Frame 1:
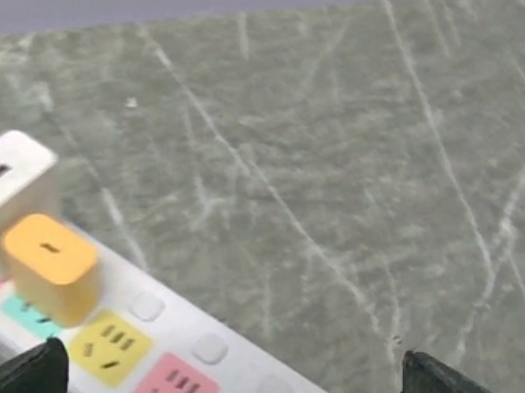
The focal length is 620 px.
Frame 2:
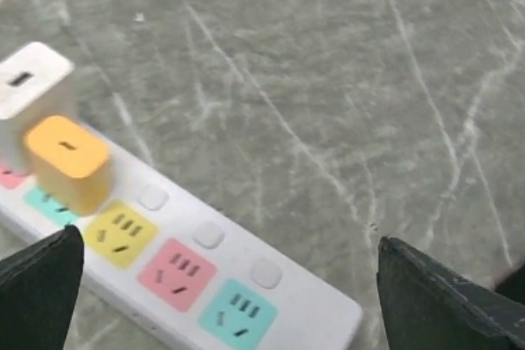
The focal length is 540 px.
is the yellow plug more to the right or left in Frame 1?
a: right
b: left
b
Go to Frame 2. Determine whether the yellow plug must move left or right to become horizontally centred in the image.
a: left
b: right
b
